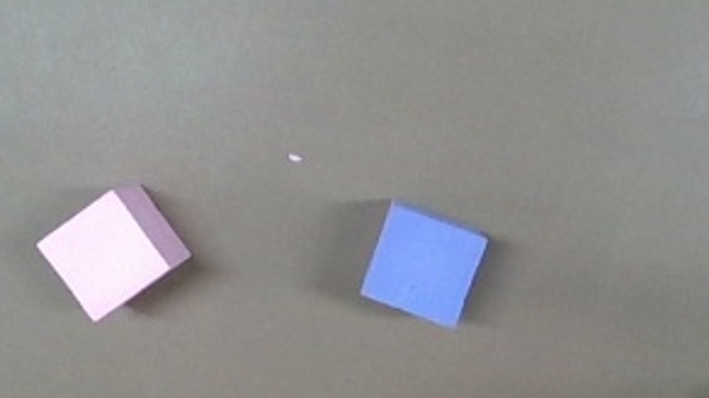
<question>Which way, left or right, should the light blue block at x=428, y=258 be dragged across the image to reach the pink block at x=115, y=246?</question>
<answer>Left.</answer>
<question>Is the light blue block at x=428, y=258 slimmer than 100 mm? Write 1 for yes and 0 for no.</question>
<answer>1</answer>
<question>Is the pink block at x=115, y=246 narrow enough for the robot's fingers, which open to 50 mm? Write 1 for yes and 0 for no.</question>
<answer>0</answer>
